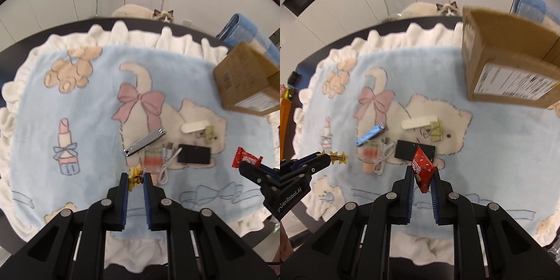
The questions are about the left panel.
in the picture how much farther away the blanket at (93, 129) is than the star clip at (135, 177)
[centimeters] No need to be exact. Number only. -> 8
Where along the depth axis is point (93, 69), counting from the camera? [centimeters] No need to be exact. Number only. -> 23
Need the closer of point (185, 68) and point (46, 221) to the camera. -> point (46, 221)
Camera-to-point (154, 144) range? [centimeters] No need to be exact. Number only. -> 22
Using depth, how far is the blanket at (93, 129) from the star clip at (135, 177)? [centimeters] No need to be exact. Number only. -> 12
Find the distance between point (94, 99) and the camera. [centimeters] No need to be exact. Number only. -> 22
Need depth of point (233, 121) from the camera. [centimeters] No need to be exact. Number only. -> 25
